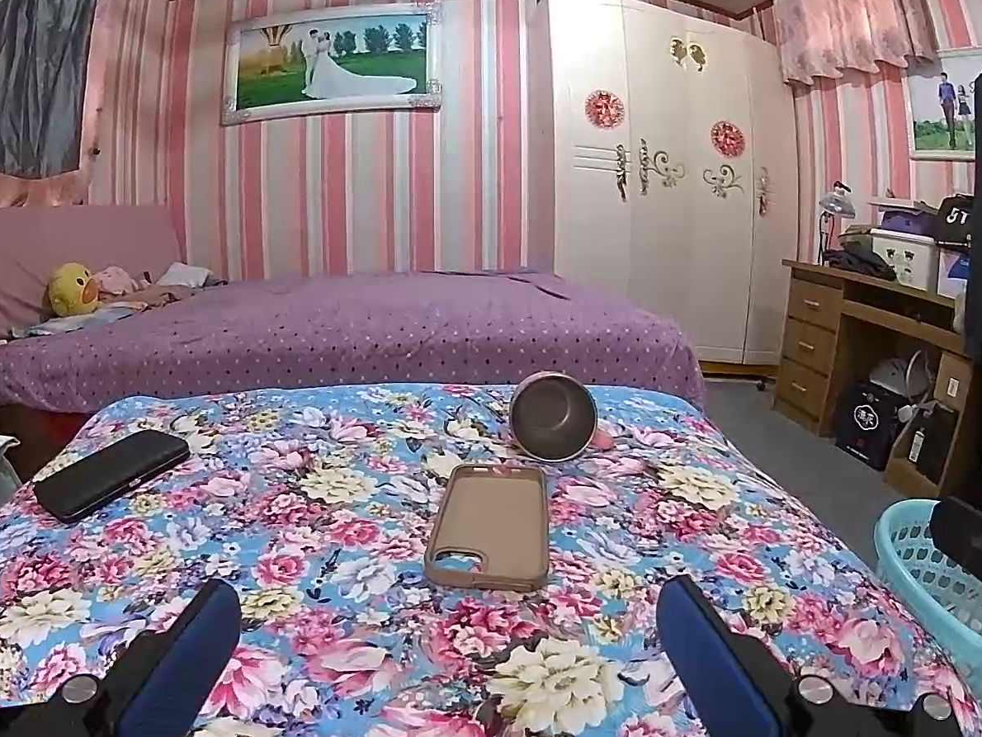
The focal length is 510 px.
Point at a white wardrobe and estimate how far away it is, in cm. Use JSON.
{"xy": [663, 174], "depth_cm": 221.1}
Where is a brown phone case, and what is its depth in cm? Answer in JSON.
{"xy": [493, 506], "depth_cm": 37.2}
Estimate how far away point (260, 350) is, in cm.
109.4
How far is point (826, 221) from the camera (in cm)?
193.3
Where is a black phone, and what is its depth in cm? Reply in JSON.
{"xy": [90, 484], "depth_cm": 36.5}
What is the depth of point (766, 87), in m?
1.994
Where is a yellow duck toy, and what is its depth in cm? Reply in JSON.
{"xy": [72, 290], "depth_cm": 150.9}
